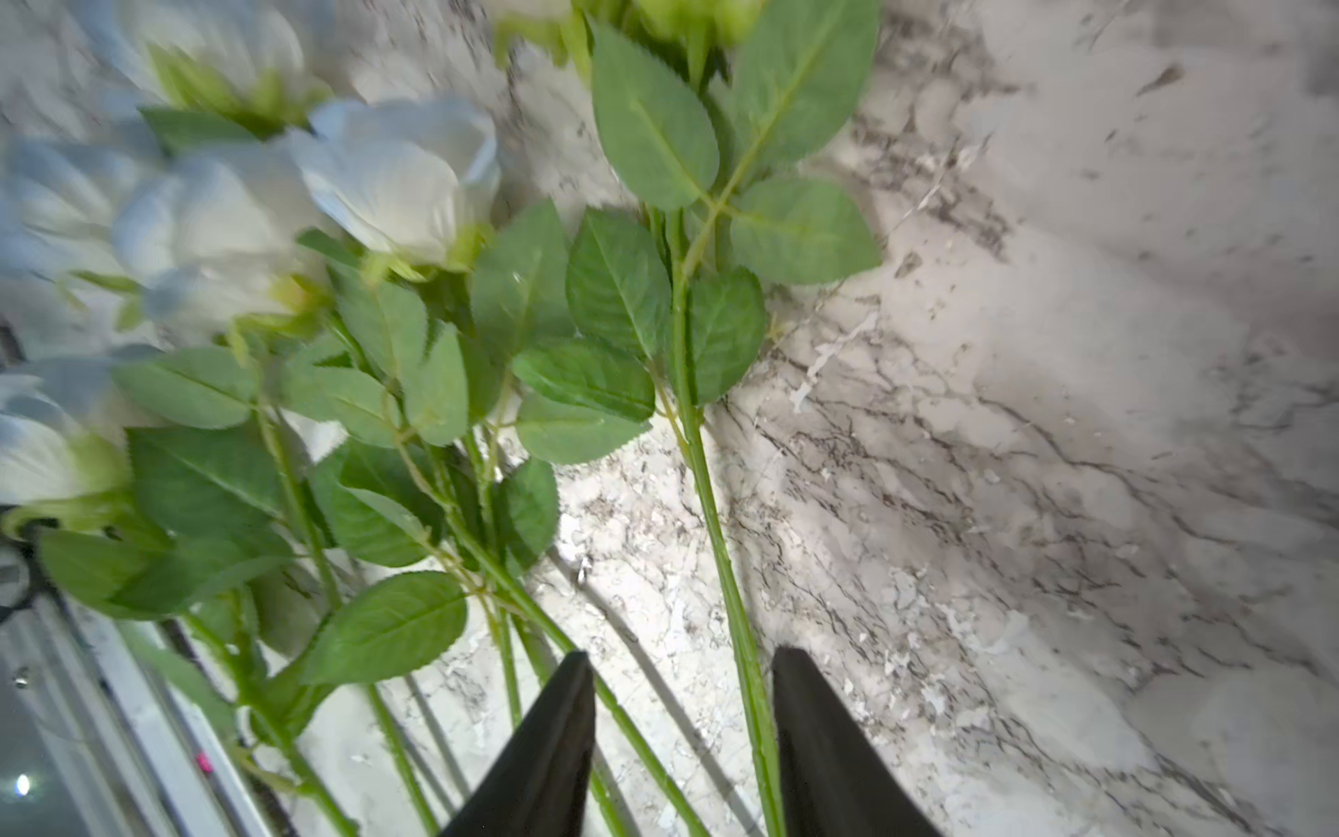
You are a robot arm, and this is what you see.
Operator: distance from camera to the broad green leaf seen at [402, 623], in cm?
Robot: 17.4
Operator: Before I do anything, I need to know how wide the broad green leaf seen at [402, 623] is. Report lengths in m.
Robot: 0.032
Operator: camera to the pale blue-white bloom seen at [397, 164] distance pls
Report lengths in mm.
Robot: 148
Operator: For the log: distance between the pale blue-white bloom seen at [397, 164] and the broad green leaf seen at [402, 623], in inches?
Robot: 5.9
